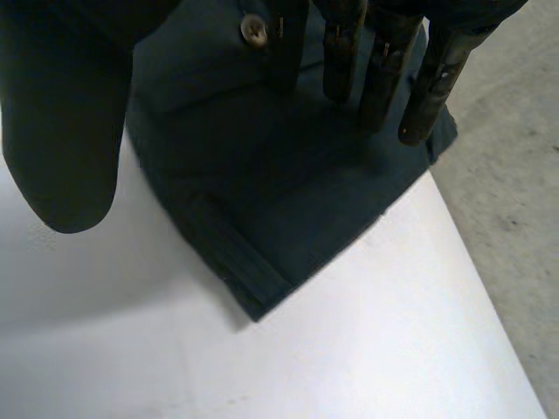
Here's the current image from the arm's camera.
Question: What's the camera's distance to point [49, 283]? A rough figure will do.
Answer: 8 in.

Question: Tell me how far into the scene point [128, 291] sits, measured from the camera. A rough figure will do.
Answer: 9 in.

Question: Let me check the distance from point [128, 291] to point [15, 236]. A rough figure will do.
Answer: 3 in.

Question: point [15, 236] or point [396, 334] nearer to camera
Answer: Point [15, 236].

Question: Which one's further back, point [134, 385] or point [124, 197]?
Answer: Point [124, 197].

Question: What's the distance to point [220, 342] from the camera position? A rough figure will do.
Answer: 10 in.

